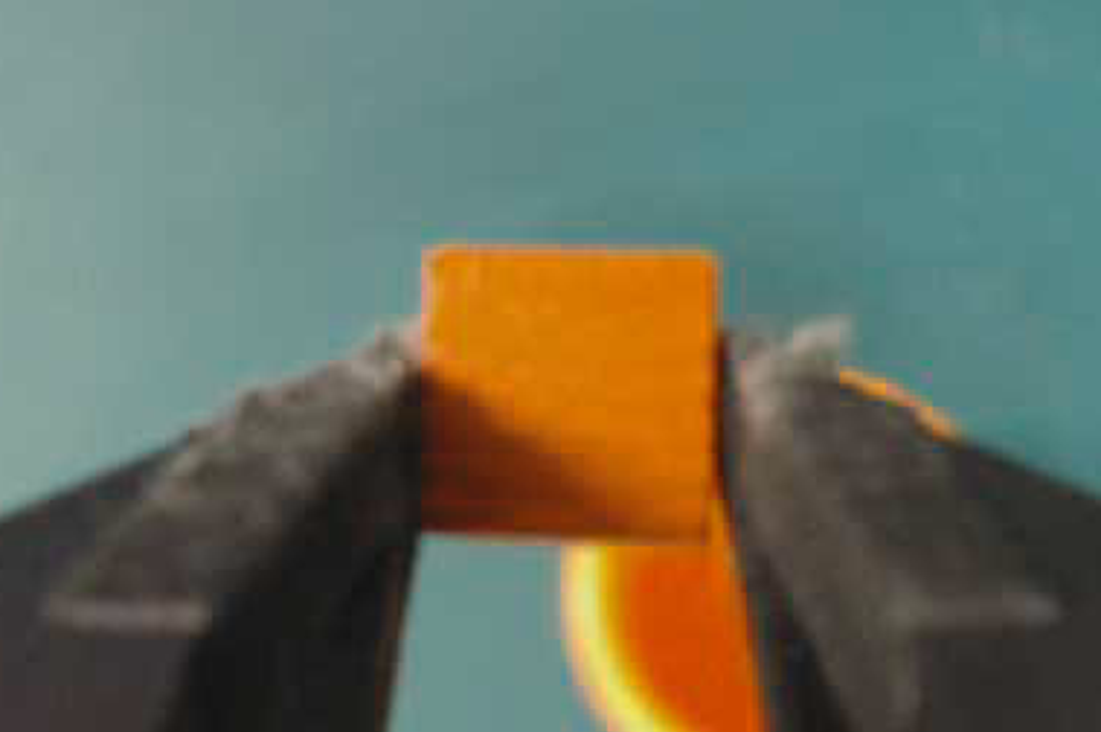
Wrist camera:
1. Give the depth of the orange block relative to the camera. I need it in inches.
6 inches
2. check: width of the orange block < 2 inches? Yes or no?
yes
